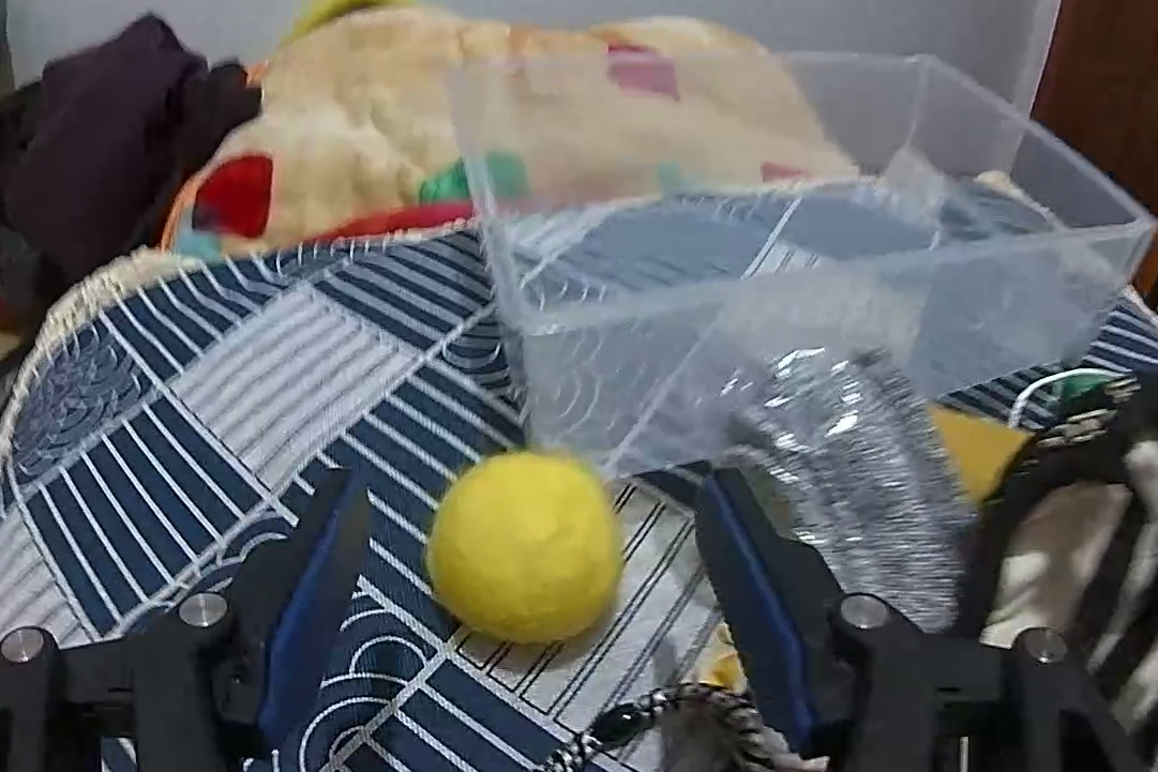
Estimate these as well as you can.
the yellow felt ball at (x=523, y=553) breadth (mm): 45
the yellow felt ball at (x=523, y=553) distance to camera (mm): 140
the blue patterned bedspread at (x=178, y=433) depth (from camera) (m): 0.207
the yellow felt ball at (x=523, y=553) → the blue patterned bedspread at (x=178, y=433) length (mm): 141
